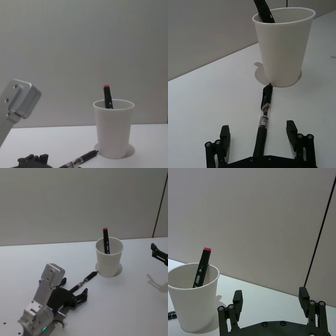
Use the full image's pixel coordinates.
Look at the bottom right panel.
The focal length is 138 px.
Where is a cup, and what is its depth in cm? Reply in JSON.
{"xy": [191, 299], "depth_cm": 23.6}
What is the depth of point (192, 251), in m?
0.477
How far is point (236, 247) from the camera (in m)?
0.417
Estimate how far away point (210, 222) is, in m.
0.410
